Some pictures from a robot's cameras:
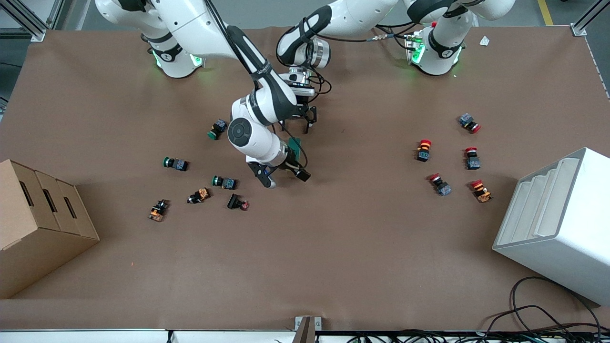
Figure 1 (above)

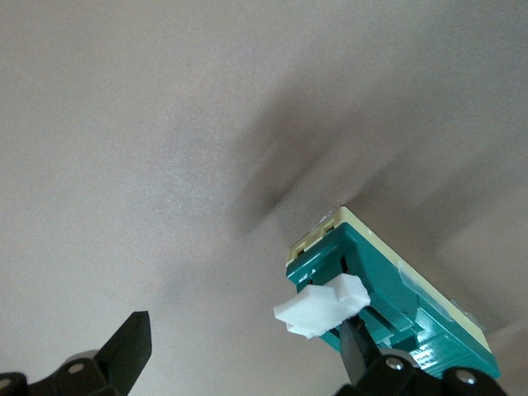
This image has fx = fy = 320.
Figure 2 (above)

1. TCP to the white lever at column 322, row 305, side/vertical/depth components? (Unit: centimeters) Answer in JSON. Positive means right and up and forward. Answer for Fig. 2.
{"right_cm": 3.4, "up_cm": 1.9, "forward_cm": -2.9}
